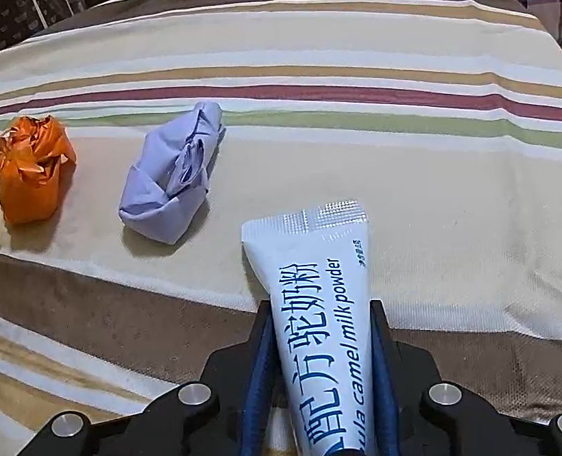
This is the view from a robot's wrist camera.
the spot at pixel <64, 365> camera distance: 0.133m.
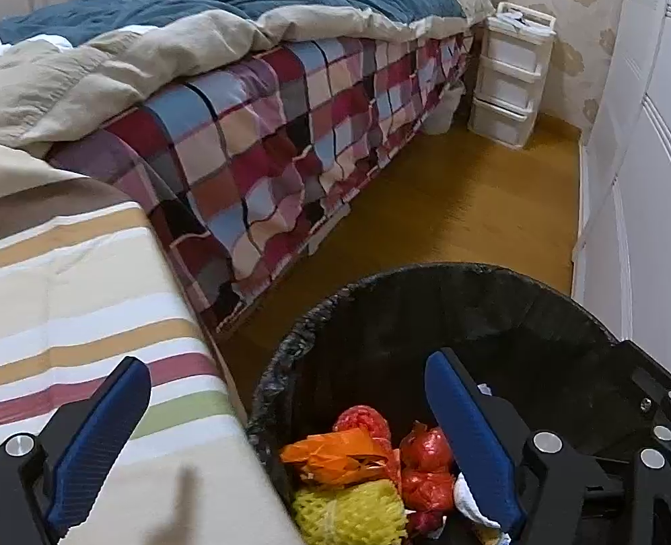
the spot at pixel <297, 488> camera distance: 0.247m.
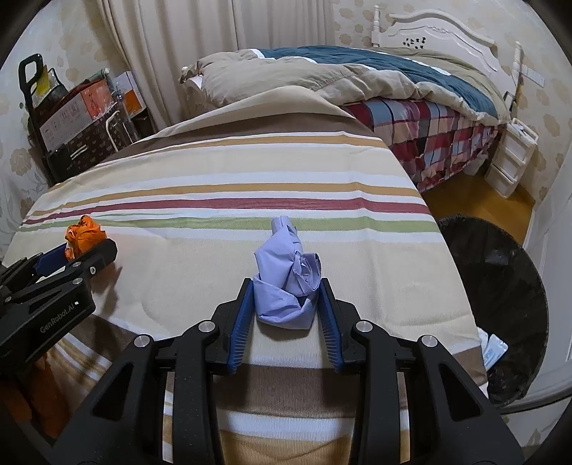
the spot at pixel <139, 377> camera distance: 0.044m.
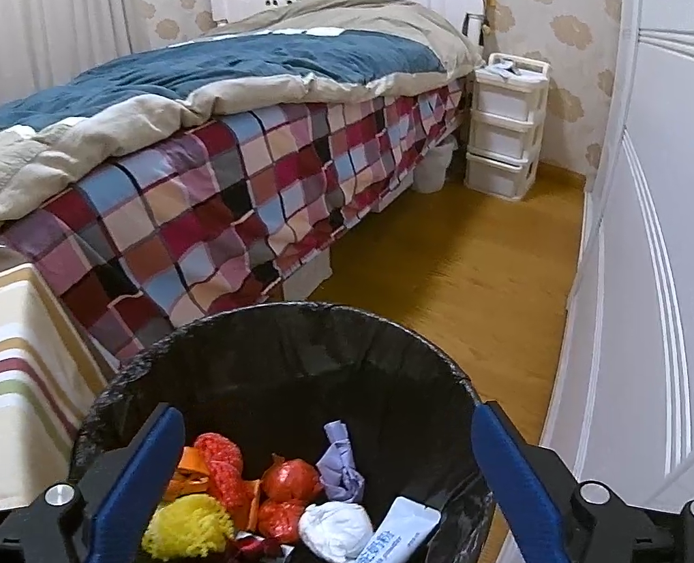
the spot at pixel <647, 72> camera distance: 0.564m.
